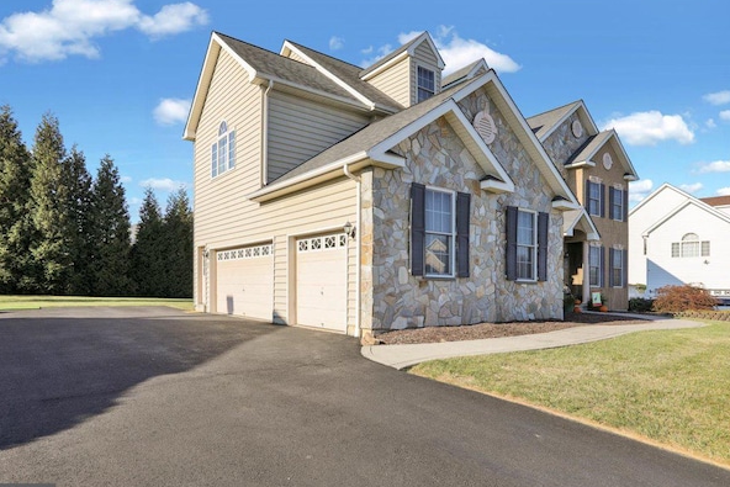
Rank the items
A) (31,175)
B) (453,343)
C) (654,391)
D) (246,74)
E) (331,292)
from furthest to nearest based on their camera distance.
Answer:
(31,175), (246,74), (331,292), (453,343), (654,391)

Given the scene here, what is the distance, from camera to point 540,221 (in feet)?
45.3

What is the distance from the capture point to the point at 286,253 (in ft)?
40.7

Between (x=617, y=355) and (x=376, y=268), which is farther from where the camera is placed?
(x=376, y=268)

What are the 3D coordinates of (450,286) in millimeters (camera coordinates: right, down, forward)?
(2006, 1006, 11068)

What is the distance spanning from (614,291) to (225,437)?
2165cm

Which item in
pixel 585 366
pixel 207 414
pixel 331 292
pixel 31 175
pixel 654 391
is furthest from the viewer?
pixel 31 175

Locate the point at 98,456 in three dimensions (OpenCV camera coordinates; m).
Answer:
(-2.14, 1.71, 3.78)

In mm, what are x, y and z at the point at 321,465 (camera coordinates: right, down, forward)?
(-341, 1732, 3684)

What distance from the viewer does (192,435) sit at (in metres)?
4.24

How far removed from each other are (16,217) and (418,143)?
85.4 feet

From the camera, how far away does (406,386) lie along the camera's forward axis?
19.9 feet

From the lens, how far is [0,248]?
82.8ft

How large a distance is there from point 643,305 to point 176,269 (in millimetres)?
25621

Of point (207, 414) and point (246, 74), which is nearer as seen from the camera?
point (207, 414)

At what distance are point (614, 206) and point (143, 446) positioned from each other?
2374cm

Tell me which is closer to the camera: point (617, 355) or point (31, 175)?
point (617, 355)

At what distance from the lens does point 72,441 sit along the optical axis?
409 centimetres

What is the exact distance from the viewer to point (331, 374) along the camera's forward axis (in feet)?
21.7

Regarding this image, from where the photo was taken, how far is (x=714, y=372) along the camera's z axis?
22.2ft

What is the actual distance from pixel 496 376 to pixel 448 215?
5.45m

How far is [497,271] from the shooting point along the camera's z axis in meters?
12.5

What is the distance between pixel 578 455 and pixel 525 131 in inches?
417
